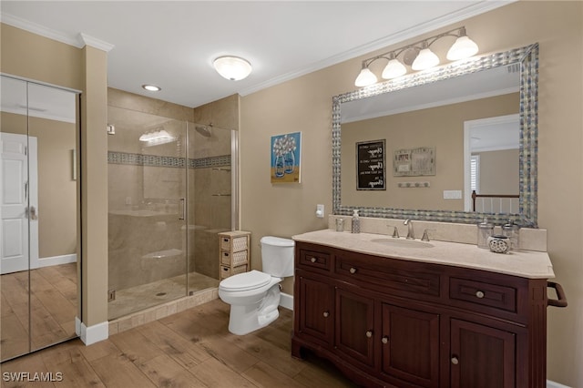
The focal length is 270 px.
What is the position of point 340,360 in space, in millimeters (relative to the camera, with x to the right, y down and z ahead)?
(325, 1109, 1783)

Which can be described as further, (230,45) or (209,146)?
(209,146)

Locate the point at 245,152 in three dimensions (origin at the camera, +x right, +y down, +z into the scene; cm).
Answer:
(-58, -52, 337)

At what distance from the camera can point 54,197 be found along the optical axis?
2170 millimetres

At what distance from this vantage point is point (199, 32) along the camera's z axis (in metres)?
2.12

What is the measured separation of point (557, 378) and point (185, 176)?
366cm

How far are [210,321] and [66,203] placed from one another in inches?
64.6

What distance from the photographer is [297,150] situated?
110 inches

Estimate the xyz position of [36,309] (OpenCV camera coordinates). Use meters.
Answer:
(-2.01, 0.91, 2.11)

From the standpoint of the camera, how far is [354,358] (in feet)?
5.62

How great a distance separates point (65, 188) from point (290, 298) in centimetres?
229

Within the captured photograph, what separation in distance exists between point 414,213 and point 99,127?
8.83ft

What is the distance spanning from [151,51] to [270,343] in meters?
2.76

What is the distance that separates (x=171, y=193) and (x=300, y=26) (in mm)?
2383

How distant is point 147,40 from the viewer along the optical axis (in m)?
2.23

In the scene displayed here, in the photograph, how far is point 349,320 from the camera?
176 cm

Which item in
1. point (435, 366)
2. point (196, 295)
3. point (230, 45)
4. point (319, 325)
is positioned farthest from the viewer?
point (196, 295)

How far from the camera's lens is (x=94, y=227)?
2.24 metres

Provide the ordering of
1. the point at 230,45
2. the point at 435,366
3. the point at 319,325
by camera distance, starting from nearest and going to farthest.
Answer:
1. the point at 435,366
2. the point at 319,325
3. the point at 230,45

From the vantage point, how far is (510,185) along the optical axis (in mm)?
1716

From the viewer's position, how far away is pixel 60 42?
2.17 meters

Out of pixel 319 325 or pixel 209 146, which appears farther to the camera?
pixel 209 146
